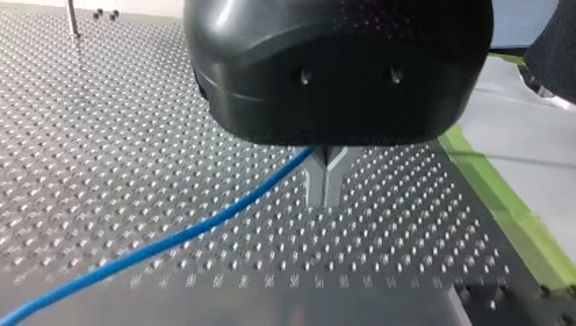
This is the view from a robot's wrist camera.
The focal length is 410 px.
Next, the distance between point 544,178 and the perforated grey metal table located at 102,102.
55.4 cm.
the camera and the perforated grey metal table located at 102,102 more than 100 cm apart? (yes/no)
No.
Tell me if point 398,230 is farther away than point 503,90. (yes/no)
No.
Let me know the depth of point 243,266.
33.1 cm.
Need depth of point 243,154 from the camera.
46.2 cm.
